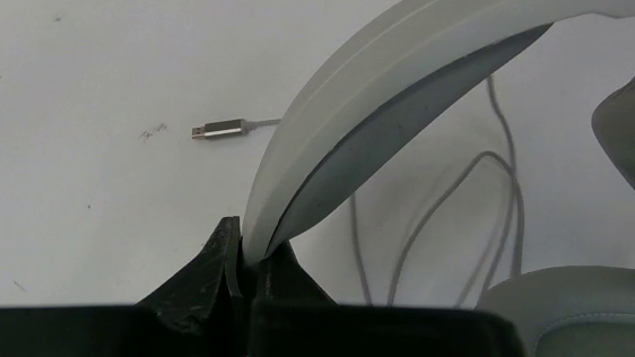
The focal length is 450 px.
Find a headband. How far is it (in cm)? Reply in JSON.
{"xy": [409, 58], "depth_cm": 8.6}
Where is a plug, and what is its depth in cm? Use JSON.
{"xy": [219, 129], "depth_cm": 39.1}
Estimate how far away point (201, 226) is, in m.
0.376
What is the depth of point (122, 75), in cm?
42.2
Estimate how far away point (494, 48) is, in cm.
8.6
